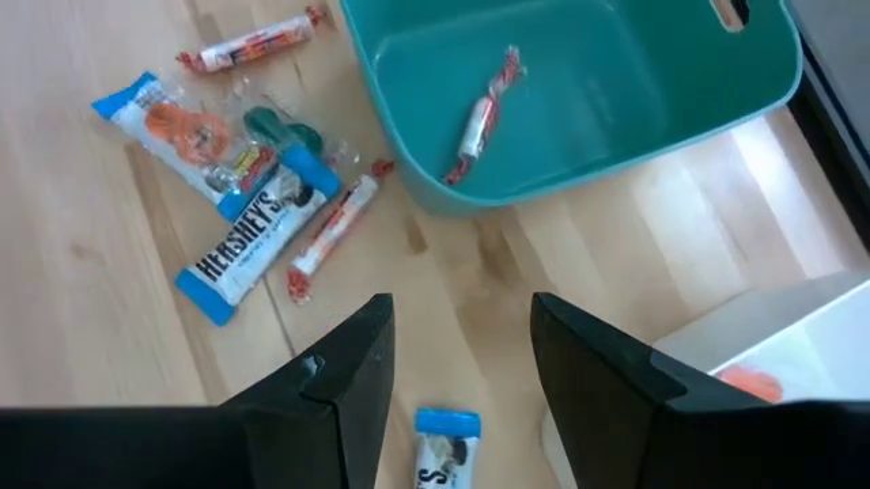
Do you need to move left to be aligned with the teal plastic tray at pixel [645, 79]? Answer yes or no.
no

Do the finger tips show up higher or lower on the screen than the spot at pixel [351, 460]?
higher

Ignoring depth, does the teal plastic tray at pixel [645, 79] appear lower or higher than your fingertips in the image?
higher

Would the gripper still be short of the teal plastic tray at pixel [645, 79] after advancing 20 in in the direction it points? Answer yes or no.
no

